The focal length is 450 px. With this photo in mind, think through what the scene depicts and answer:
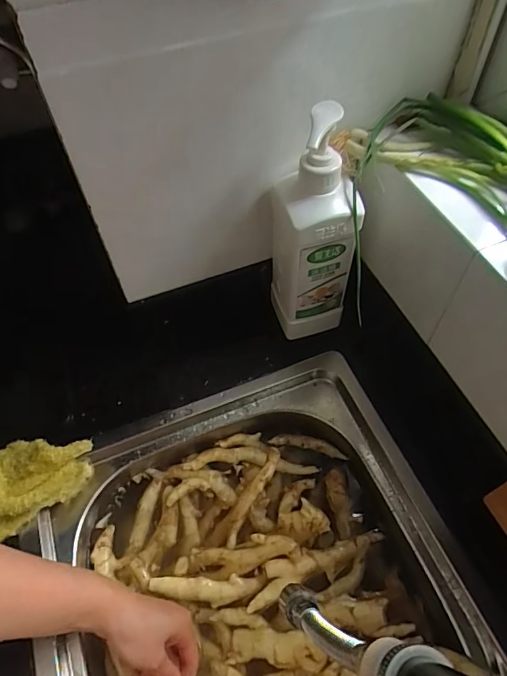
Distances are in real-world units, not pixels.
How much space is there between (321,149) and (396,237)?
158mm

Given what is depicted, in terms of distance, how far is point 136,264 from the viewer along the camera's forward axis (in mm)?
616

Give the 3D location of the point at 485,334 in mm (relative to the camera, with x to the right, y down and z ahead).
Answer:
(340, -5, 664)

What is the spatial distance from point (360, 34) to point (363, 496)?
1.600 ft

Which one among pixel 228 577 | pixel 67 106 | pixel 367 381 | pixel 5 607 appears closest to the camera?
pixel 5 607

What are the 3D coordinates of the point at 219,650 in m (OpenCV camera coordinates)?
(-0.035, 0.320, 0.464)

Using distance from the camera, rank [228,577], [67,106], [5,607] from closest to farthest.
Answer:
1. [5,607]
2. [67,106]
3. [228,577]

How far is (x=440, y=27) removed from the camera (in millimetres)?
453

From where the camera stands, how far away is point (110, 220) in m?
0.551

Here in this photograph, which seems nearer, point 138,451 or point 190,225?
point 138,451

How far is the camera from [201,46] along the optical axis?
0.361 meters

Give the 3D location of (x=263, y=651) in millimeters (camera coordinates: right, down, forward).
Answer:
(10, 311, 449)

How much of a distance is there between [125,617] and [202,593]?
3.85 inches

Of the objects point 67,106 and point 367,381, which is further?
point 367,381

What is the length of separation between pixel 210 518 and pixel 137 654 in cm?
16.8

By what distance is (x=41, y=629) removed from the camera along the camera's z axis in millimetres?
370

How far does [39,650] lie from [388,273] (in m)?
0.530

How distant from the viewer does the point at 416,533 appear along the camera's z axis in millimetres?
484

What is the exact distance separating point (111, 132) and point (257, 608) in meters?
0.497

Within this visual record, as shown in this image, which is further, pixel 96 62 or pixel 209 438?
pixel 209 438

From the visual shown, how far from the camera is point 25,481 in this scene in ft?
1.519

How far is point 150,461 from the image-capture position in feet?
1.806

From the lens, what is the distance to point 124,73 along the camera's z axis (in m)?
0.363
